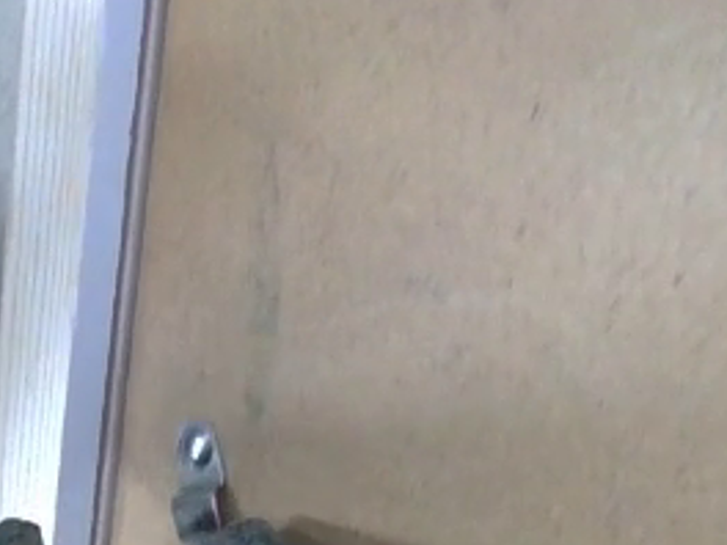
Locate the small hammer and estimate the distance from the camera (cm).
There isn't a small hammer in this view.
Give the pixel coordinates of a metal clip.
[202, 477]
